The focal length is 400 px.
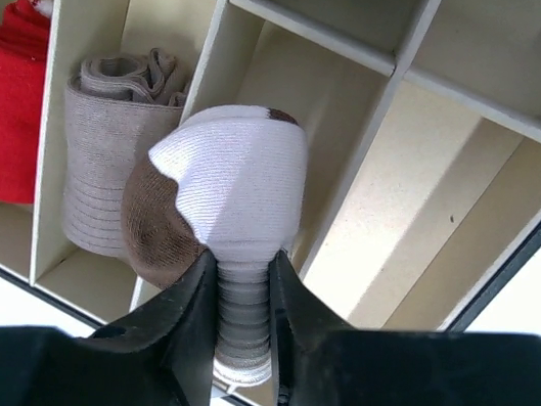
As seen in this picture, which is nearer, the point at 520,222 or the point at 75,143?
the point at 520,222

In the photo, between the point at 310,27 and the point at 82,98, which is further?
the point at 82,98

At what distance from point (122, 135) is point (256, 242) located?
72mm

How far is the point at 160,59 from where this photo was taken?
16.6 centimetres

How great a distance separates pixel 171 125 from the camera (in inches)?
6.36

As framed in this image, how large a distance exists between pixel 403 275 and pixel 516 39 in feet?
0.357

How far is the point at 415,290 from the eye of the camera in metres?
0.191

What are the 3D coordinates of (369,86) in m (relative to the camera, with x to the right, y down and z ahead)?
(0.040, -0.048, 0.166)

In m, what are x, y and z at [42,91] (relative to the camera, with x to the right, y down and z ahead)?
(-0.094, -0.046, 0.162)

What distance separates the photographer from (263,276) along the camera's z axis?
0.430ft

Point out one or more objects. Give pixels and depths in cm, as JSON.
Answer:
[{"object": "divided box", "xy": [389, 75], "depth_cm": 12.2}, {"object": "cream sock", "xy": [230, 176], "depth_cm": 12.9}]

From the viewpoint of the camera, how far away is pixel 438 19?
150 millimetres

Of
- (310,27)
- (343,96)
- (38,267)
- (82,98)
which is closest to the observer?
(310,27)

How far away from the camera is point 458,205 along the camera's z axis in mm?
176

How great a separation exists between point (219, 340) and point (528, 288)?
0.145 metres

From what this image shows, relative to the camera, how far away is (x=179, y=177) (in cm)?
13.3

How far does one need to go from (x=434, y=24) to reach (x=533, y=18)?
32 millimetres

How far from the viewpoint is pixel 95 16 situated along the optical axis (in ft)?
0.523
